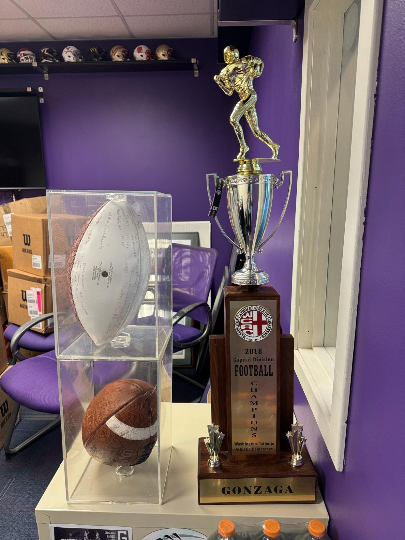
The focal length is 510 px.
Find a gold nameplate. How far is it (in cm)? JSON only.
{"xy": [254, 378], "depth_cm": 97.8}
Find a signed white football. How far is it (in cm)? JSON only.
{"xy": [109, 271], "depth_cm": 92.9}
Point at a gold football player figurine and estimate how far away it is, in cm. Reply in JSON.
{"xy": [246, 93], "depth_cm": 99.1}
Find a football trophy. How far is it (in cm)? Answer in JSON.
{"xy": [250, 330], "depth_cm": 95.6}
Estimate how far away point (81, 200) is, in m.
0.987
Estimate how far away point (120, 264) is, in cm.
93.2
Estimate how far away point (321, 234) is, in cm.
104.7
